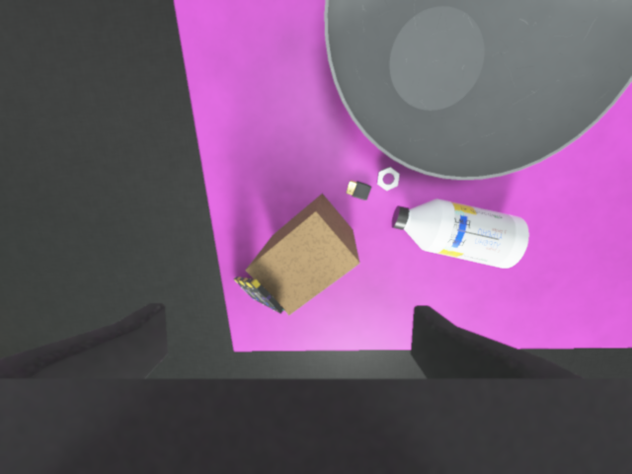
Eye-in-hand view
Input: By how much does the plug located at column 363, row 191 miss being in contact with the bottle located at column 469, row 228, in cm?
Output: 3.9 centimeters
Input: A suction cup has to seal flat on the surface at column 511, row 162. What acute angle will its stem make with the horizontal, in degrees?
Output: 12°
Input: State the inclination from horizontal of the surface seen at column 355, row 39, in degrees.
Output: 58°
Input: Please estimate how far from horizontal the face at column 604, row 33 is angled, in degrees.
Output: 67°
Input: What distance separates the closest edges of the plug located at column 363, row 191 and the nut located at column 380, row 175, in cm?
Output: 0.8 centimeters
